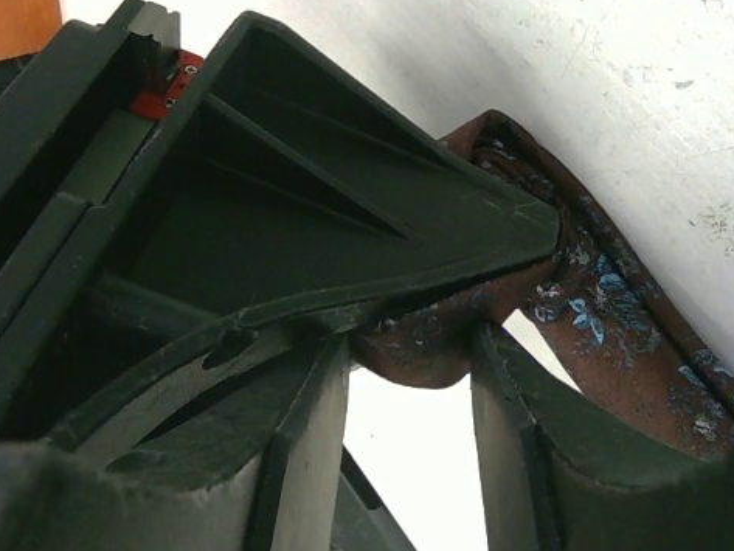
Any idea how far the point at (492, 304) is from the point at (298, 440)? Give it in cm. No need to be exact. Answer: approximately 7 cm
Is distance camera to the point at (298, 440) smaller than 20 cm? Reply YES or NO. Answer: YES
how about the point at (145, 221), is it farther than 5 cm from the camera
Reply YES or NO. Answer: YES
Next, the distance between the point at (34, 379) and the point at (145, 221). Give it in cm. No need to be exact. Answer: approximately 3 cm
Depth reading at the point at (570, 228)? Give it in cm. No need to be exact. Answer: approximately 16 cm
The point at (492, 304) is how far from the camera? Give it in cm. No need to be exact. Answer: approximately 15 cm
